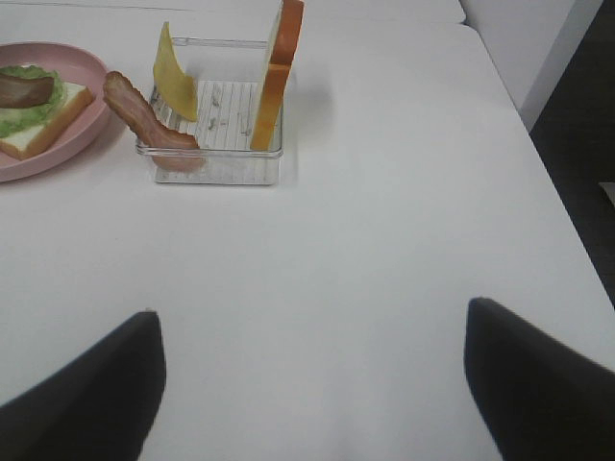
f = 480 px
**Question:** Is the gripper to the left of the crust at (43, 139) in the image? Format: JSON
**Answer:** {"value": false}

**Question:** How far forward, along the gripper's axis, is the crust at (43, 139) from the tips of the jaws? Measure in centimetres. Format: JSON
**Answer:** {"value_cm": 37.2}

